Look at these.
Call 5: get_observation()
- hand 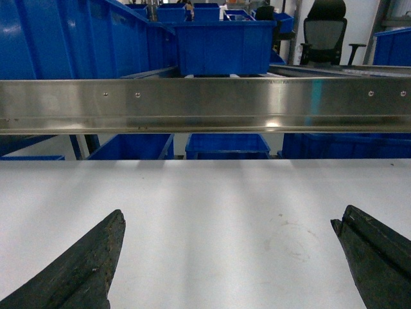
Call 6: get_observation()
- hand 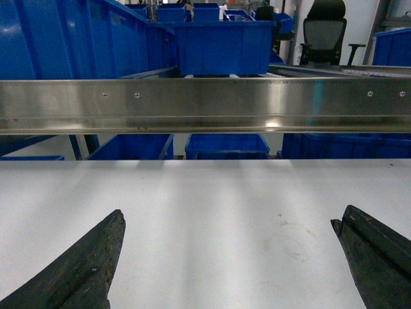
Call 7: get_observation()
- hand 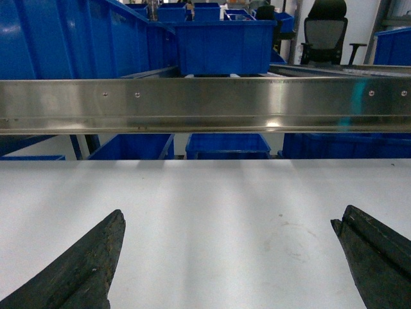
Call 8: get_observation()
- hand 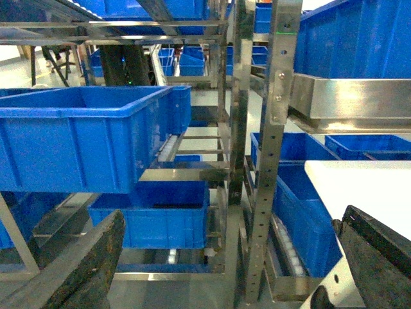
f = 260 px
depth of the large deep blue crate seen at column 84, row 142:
47.3 cm
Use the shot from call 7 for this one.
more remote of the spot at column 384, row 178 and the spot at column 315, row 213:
The spot at column 384, row 178
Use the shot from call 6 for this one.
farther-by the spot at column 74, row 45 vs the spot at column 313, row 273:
11.0 cm
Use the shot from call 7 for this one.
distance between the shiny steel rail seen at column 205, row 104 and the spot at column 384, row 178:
37.9 cm
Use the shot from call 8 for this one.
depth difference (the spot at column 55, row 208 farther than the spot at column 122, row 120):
82.0 cm
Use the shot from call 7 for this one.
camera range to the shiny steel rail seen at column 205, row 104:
46.4 cm
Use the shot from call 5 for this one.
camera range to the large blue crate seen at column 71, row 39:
43.1 cm
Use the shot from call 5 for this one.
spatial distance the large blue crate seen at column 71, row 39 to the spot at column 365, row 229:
50.0 cm
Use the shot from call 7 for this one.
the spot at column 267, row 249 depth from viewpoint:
35.6 cm
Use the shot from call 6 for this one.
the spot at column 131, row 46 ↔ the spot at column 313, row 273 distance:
66.4 cm
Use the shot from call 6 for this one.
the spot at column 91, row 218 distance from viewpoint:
41.0 cm
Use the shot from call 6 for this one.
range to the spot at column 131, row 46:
68.4 cm
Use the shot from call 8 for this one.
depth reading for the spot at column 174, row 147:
87.6 cm
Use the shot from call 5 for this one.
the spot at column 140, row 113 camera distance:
46.9 cm
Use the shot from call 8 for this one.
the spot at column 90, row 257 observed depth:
7.4 cm
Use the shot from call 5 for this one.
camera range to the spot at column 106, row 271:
8.4 cm
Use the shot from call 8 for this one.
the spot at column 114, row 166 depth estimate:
48.8 cm
